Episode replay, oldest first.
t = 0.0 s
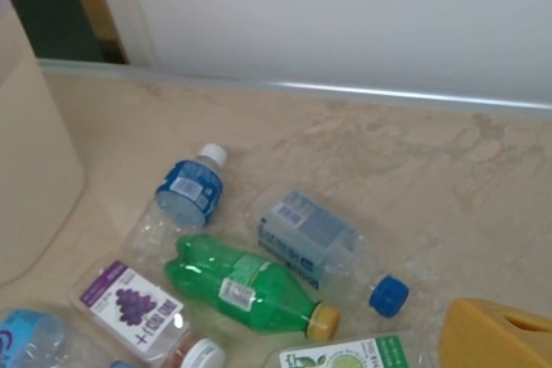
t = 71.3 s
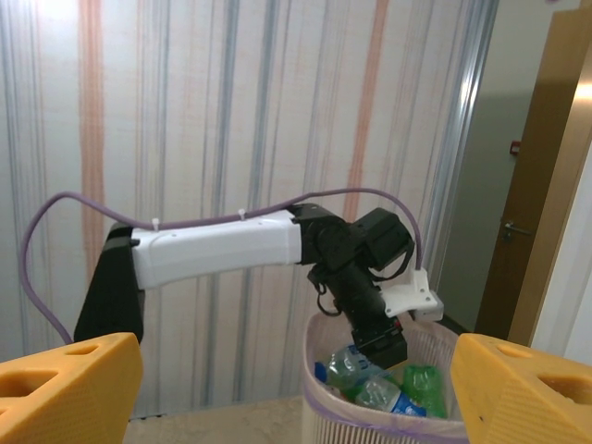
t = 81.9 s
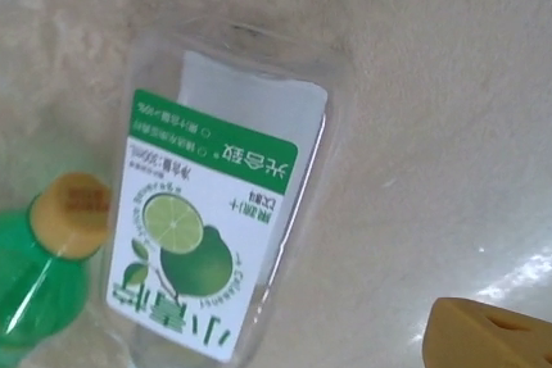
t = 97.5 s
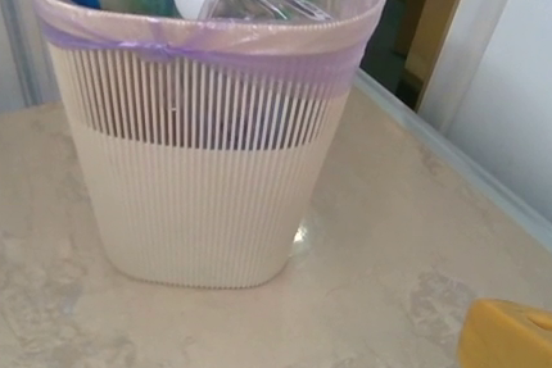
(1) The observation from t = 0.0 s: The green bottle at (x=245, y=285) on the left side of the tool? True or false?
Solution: False
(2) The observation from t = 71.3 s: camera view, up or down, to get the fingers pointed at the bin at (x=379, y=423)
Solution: down
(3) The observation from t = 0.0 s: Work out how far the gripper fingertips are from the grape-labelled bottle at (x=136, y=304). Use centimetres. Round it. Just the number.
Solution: 39
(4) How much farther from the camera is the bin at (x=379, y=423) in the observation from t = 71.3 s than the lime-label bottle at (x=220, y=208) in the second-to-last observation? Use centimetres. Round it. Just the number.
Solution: 24
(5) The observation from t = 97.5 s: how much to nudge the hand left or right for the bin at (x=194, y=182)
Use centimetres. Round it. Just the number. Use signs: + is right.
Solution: -1
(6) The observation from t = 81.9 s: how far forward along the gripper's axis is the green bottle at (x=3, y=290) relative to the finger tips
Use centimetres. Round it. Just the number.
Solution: 8
